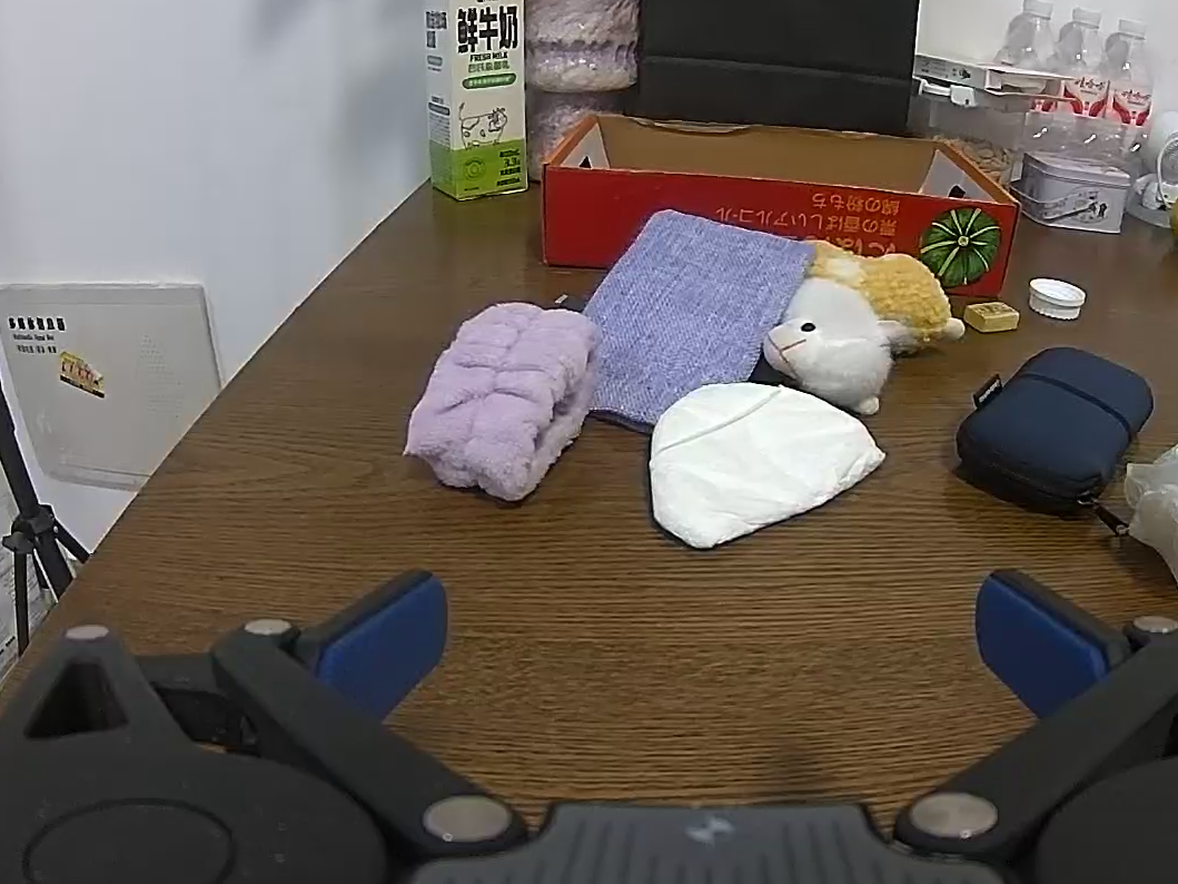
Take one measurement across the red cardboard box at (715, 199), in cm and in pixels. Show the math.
Real size ≈ 32.0 cm
Edge pixels: (544, 186), (1014, 222)
Size in the image = sqrt((1014 - 544)^2 + (222 - 186)^2) = 471 px
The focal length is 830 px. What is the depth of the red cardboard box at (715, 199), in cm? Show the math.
Distance = focal length * real size / size in the image = 830 * 32.0 / 471 = 56.4 cm
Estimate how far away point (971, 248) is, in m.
0.550
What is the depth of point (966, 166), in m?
0.655
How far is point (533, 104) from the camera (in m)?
0.741
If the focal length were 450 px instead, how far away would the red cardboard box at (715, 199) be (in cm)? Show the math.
Distance = focal length * real size / size in the image = 450 * 32.0 / 471 = 30.6 cm
